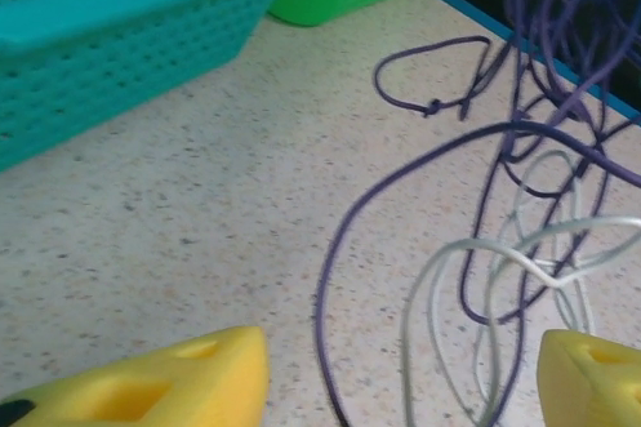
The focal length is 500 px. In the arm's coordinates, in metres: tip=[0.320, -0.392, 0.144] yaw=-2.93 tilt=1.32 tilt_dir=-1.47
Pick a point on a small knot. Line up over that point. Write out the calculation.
Small knot: at (435, 106)
Spot straight below the gripper: below the picture
Gap right in the picture ≈ 0.074 m
Gap up in the picture ≈ 0.269 m
Picture right, in the arm's axes = (cos(yaw), sin(yaw)) = (cos(-2.93), sin(-2.93)) = (-0.978, -0.210)
Picture up, in the arm's axes = (-sin(yaw), cos(yaw)) = (0.210, -0.978)
Move = gap right · picture right + gap up · picture up = 0.074 · (-0.978, -0.210) + 0.269 · (0.210, -0.978) = (-0.016, -0.279) m
Target = tip + move = (0.320, -0.392) + (-0.016, -0.279) = (0.304, -0.671) m
Length of the move = √((-0.016)² + (-0.279)²) = 0.279 m
Lined up already (within 0.02 m)? 0.279 ≥ 0.02, so no
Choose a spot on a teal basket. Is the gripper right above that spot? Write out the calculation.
Teal basket: at (105, 17)
Spot straight below the gripper: below the picture
Gap right in the picture ≈ -0.094 m
Gap up in the picture ≈ 0.104 m
Picture right, in the arm's axes = (cos(yaw), sin(yaw)) = (cos(-2.93), sin(-2.93)) = (-0.978, -0.210)
Picture up, in the arm's axes = (-sin(yaw), cos(yaw)) = (0.210, -0.978)
Move = gap right · picture right + gap up · picture up = -0.094 · (-0.978, -0.210) + 0.104 · (0.210, -0.978) = (0.114, -0.082) m
Target = tip + move = (0.320, -0.392) + (0.114, -0.082) = (0.434, -0.474) m
Length of the move = √(0.114² + (-0.082)²) = 0.140 m
Lined up (within 0.02 m)? 0.140 ≥ 0.02, so no
